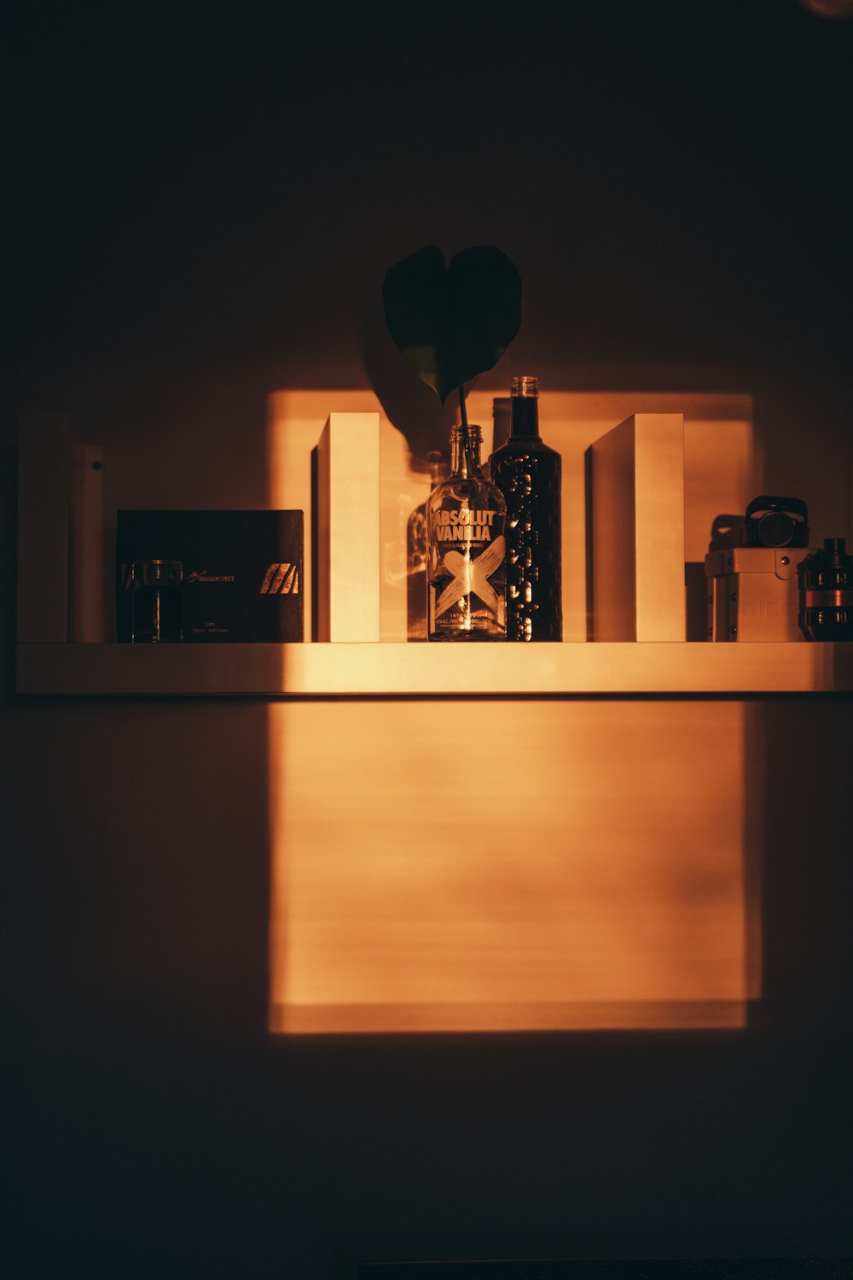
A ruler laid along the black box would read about 0.2 m.
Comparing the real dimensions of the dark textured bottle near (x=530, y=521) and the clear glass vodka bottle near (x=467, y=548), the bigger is the dark textured bottle.
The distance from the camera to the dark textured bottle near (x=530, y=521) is 1.5 m.
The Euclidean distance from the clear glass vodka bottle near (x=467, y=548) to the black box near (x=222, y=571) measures 0.3 m.
